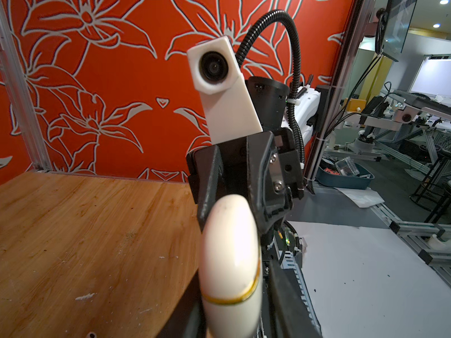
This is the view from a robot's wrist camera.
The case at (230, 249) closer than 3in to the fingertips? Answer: yep
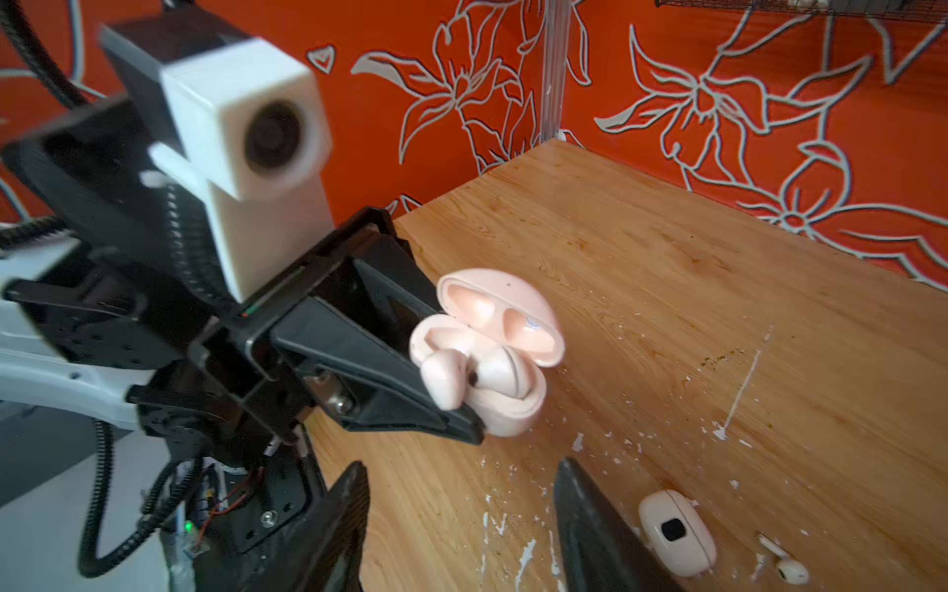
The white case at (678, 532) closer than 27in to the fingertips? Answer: yep
